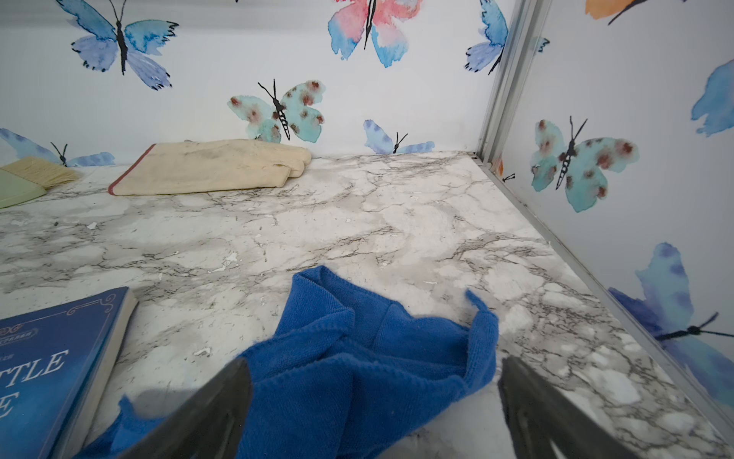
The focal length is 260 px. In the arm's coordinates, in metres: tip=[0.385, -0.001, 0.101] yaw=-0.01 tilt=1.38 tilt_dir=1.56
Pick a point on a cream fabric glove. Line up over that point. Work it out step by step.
Cream fabric glove: at (210, 168)
Going straight down, the gripper lands at: (365, 434)
Offset right in the image ≈ -0.223 m
Offset up in the image ≈ 0.288 m
Image right, in the arm's axes = (cos(yaw), sin(yaw)) = (cos(-0.01), sin(-0.01)) = (1.000, -0.010)
Image up, in the arm's axes = (-sin(yaw), cos(yaw)) = (0.010, 1.000)
Move = offset right × image right + offset up × image up = -0.223 × (1.000, -0.010) + 0.288 × (0.010, 1.000) = (-0.220, 0.290) m
Target = tip + move = (0.385, -0.001) + (-0.220, 0.290) = (0.165, 0.289) m
Distance to move = √((-0.220)² + 0.290²) = 0.364 m
Already lined up (within 0.02 m)? 0.364 ≥ 0.02, so no
